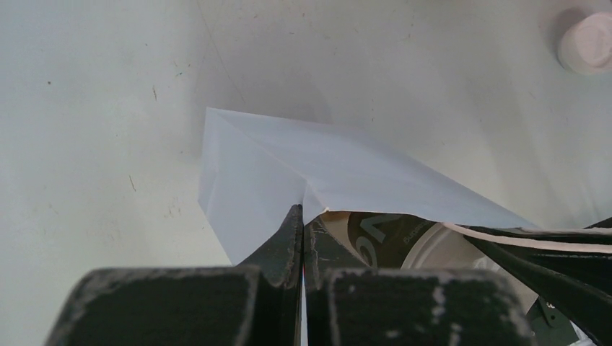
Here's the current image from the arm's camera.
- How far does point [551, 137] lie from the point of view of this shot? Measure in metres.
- Looking through the camera, point [551, 137] is about 0.510 metres away.
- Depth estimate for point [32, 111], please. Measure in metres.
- Seen from the camera, point [32, 111] lies at a depth of 0.457 metres.
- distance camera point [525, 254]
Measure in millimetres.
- Looking through the camera, point [525, 254] is about 167 millimetres away.
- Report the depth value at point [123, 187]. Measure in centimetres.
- The distance from the camera to point [123, 187] is 45.7 centimetres.
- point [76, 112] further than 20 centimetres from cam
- yes
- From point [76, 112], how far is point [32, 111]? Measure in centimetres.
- Point [76, 112] and point [32, 111] are 6.3 centimetres apart.
